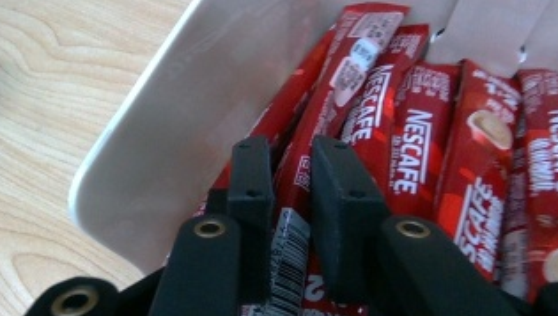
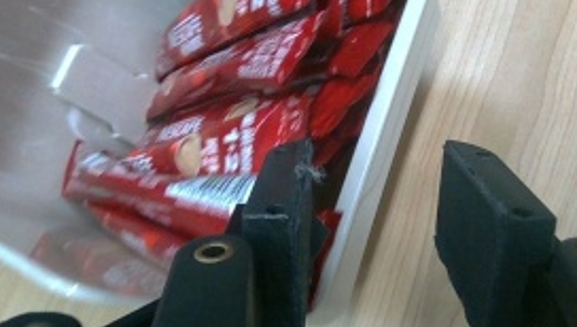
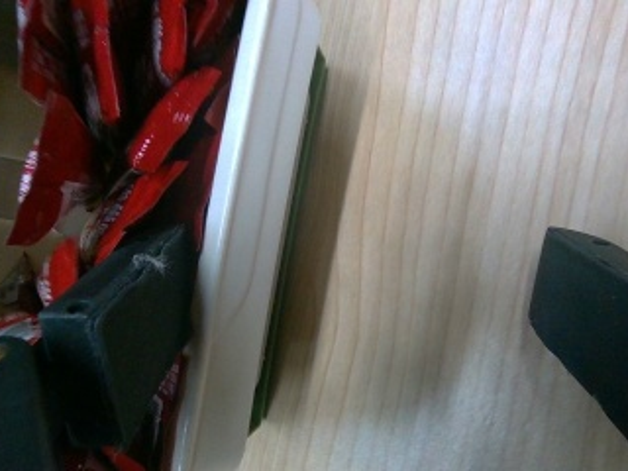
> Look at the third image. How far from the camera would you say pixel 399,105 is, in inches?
5.6 inches from the camera.
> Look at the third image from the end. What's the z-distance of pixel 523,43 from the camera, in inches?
Somewhere near 5.7 inches.
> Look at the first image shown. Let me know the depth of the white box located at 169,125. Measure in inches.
I'd estimate 3.5 inches.
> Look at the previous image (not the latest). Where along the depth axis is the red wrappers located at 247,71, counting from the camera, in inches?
Roughly 5.7 inches.
